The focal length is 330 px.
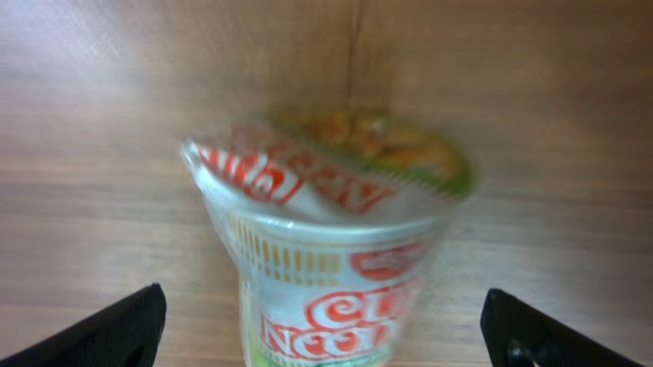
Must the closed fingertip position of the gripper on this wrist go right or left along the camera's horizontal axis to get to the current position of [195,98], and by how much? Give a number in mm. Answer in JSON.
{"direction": "left", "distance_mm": 59}

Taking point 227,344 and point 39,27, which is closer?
point 39,27

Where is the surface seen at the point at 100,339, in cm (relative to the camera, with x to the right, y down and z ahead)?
(-4.7, 3.3, 6.8)

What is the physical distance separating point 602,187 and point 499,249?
59mm

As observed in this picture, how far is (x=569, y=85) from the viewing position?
0.149 meters

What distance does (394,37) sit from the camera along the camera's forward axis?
0.142m

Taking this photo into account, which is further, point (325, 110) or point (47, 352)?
point (325, 110)

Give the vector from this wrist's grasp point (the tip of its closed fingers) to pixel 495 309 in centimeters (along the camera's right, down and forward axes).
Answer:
(4.6, -0.1, -0.7)

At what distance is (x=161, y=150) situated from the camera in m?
0.162

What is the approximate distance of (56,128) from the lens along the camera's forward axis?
15.8 cm

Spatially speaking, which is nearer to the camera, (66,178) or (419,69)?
(419,69)

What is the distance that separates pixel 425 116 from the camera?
155 millimetres

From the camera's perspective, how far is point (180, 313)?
0.650 ft

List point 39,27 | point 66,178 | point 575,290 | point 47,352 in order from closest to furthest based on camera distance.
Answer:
point 47,352 < point 39,27 < point 66,178 < point 575,290

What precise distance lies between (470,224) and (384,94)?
0.084 m

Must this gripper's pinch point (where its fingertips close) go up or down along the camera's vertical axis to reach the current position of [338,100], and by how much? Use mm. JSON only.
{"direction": "up", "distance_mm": 73}

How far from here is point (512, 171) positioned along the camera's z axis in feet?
0.539

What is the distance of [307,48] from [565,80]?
0.385ft

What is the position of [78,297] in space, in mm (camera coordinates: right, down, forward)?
(-146, 68, 195)

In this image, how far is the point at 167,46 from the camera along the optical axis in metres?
0.145

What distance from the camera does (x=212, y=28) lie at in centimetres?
14.2

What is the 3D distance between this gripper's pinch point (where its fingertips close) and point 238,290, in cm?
11.2

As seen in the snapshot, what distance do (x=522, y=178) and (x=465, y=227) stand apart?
37 millimetres

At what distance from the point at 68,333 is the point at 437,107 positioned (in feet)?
0.494

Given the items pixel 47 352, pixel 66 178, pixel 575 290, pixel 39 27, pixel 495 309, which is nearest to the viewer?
pixel 47 352

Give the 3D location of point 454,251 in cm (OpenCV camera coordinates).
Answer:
(7.2, 3.8, 18.1)

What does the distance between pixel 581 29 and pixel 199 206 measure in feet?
0.639
